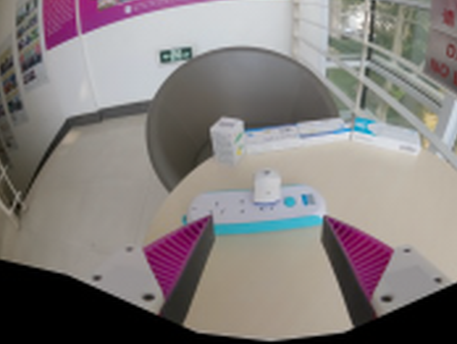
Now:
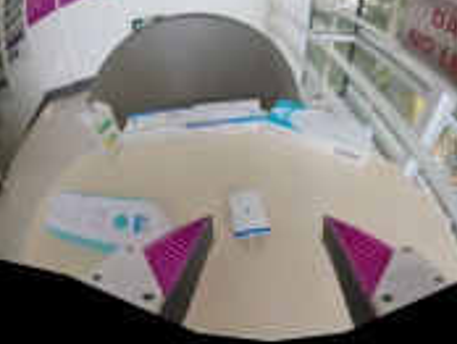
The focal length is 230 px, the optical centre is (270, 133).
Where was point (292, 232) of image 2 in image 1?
[391, 193]
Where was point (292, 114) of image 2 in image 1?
[368, 126]
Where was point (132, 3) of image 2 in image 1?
[160, 34]
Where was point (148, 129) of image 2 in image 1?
[269, 140]
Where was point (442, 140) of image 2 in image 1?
[456, 148]
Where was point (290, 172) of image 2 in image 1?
[377, 161]
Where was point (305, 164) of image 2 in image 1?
[384, 156]
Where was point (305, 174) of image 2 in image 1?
[386, 162]
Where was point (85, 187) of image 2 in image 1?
[221, 188]
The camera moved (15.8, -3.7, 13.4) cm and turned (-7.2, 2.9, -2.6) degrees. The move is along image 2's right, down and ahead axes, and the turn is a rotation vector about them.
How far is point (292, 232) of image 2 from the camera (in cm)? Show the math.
In image 1: (391, 193)
Lens distortion: too large to triangulate
Estimated depth ≈ 22.5 cm
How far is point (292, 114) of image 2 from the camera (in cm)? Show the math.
In image 1: (368, 126)
Lens distortion: too large to triangulate
Estimated depth ≈ 34.2 cm
